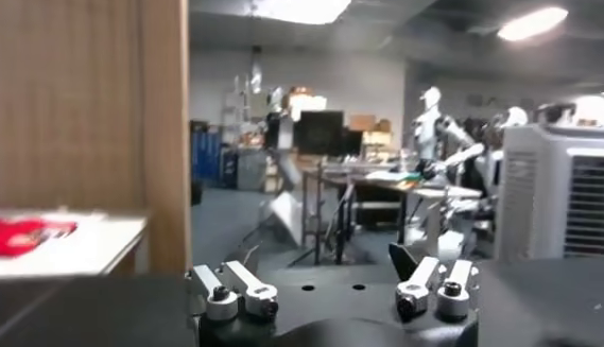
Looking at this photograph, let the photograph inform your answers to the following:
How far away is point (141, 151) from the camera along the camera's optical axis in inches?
55.40

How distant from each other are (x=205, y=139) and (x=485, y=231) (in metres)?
6.033

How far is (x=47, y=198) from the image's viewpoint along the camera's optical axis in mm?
1301

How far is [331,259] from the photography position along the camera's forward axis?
2.578m

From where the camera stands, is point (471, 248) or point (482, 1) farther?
point (482, 1)

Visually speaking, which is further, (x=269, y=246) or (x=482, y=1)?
(x=482, y=1)

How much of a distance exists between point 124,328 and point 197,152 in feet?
24.631

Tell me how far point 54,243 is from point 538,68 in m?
8.733

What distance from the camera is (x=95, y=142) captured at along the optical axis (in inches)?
52.80

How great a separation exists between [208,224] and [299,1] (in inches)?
174.05

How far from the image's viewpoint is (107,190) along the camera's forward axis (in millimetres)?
1380

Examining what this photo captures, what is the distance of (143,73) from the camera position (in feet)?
4.437

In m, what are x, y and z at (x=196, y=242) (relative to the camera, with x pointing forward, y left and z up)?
(3.422, 1.018, -0.669)

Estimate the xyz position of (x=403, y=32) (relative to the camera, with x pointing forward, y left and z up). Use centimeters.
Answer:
(746.4, -221.8, 306.5)

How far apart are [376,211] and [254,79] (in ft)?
15.849

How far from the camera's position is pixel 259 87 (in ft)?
25.542

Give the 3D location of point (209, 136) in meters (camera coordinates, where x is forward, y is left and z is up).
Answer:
(7.688, 2.015, 0.811)

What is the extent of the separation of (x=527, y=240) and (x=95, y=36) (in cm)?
184.6

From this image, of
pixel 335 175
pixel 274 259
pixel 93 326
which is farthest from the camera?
pixel 274 259

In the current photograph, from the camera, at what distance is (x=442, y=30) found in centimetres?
735.6

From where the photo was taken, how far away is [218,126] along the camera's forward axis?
7872mm

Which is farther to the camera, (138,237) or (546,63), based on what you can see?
(546,63)

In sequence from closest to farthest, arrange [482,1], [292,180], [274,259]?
1. [274,259]
2. [292,180]
3. [482,1]
